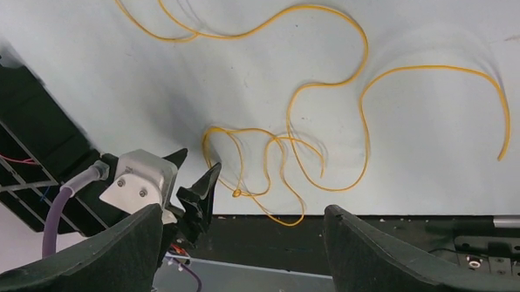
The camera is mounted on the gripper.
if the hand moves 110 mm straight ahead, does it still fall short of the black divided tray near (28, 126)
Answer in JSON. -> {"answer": true}
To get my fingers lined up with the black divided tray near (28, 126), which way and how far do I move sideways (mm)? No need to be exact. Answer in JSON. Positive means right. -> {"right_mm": -295}
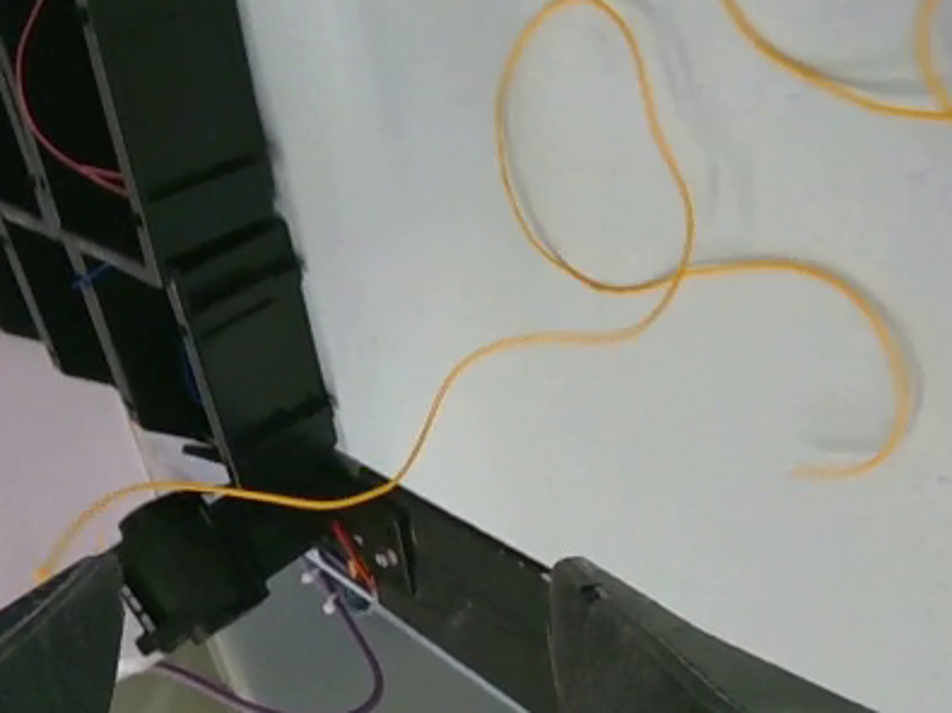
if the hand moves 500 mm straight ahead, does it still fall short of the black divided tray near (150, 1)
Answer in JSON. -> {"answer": false}
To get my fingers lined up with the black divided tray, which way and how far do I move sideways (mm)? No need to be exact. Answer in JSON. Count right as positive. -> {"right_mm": -80}
